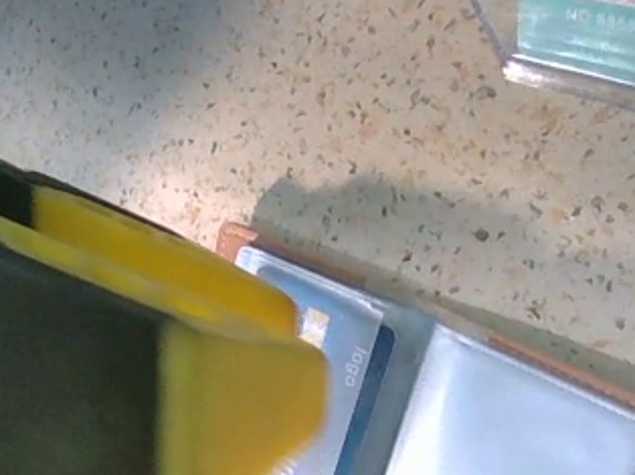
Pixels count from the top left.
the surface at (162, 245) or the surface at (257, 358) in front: The surface at (257, 358)
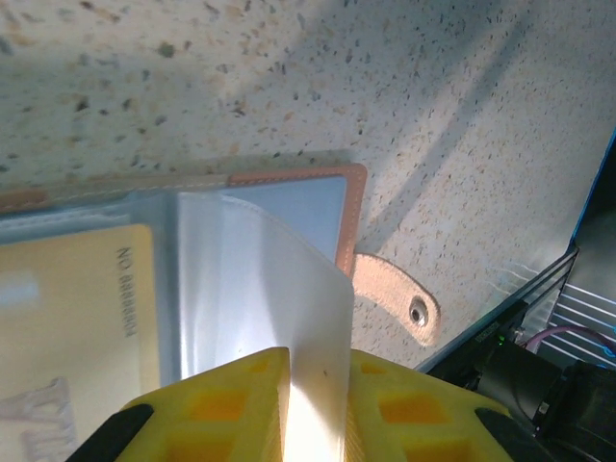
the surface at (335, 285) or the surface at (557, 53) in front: The surface at (335, 285)
